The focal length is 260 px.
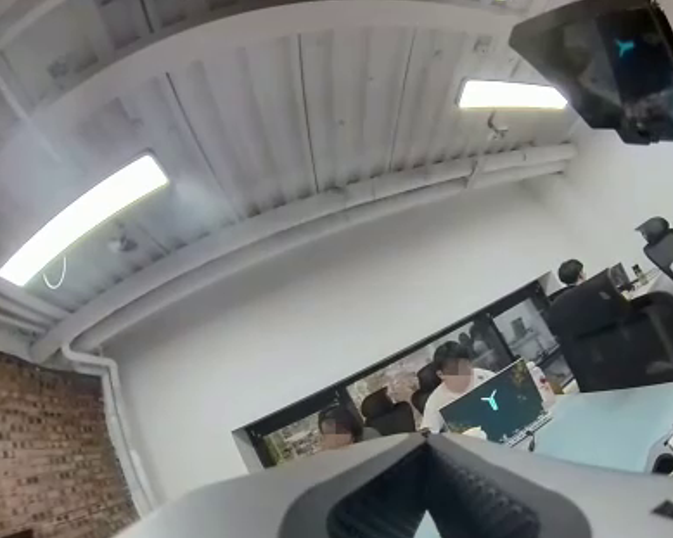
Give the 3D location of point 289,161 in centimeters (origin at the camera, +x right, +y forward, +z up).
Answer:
(-36.5, 197.0, 80.2)

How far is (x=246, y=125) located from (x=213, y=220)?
33.08 inches

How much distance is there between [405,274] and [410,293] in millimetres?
188

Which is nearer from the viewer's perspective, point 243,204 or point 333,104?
point 333,104

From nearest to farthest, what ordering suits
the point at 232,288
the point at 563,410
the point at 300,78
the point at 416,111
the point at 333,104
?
the point at 563,410 → the point at 300,78 → the point at 333,104 → the point at 416,111 → the point at 232,288

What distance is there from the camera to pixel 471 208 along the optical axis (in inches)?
101.74

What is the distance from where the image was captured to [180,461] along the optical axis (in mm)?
1682

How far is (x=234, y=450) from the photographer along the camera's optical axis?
1.73m

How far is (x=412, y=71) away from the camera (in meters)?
1.58

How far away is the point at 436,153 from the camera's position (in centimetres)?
237.4

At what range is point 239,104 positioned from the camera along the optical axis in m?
1.47

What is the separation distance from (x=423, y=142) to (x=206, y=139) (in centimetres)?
172.5

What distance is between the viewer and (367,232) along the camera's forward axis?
251.0 cm

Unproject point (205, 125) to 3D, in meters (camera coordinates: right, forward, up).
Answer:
(-0.810, 1.492, 0.861)

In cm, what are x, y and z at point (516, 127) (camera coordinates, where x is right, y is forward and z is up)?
(178.7, 220.9, 159.4)

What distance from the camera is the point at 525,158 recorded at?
1.94m

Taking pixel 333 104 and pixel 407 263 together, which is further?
pixel 407 263

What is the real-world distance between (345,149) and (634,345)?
7.001ft

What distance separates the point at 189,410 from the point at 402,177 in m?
2.48

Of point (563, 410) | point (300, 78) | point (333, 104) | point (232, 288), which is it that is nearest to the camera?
point (563, 410)

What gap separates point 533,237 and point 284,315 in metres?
2.73

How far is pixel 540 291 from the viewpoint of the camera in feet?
7.54

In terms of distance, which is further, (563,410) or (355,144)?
(355,144)
